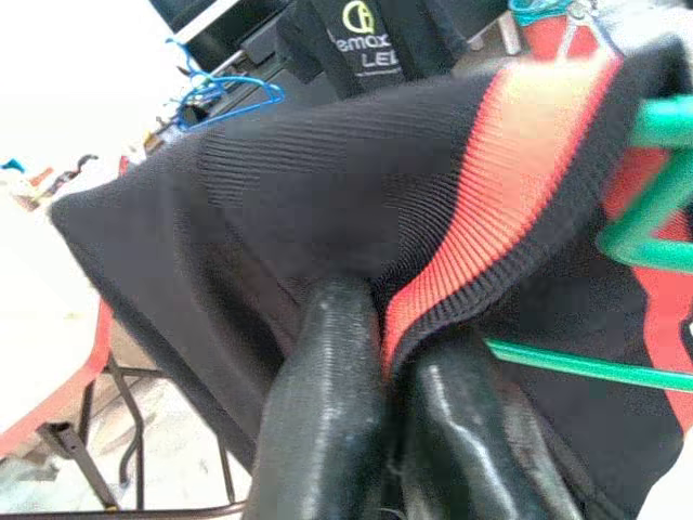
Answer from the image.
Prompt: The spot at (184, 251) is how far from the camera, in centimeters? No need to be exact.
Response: 10cm

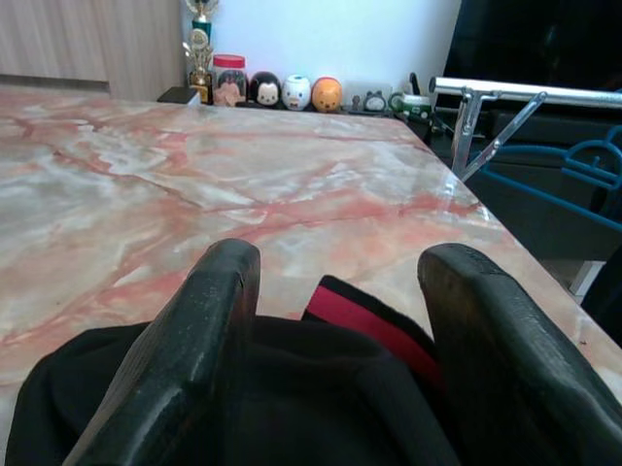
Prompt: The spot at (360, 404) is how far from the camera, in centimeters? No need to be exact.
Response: 13cm

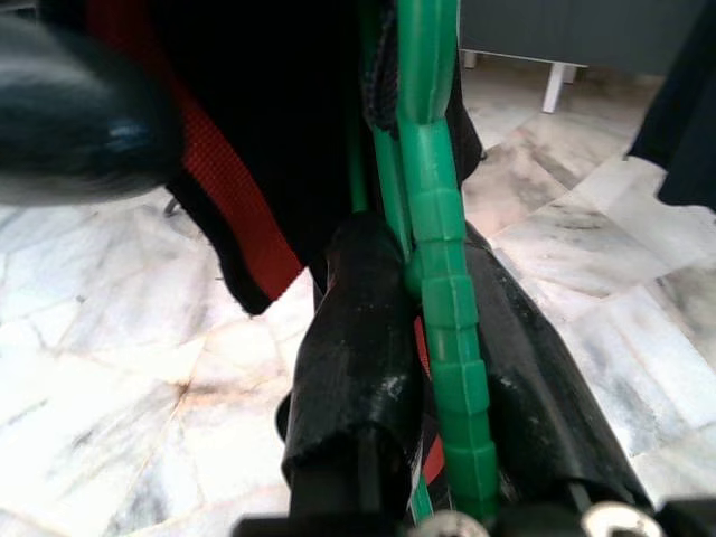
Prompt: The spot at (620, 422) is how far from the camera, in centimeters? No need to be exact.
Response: 83cm

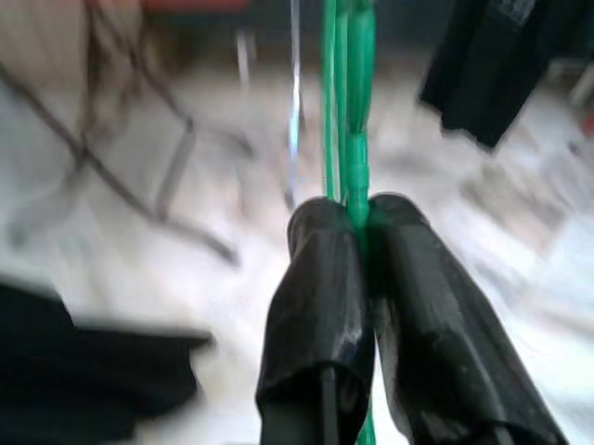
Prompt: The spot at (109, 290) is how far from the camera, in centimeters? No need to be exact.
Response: 91cm

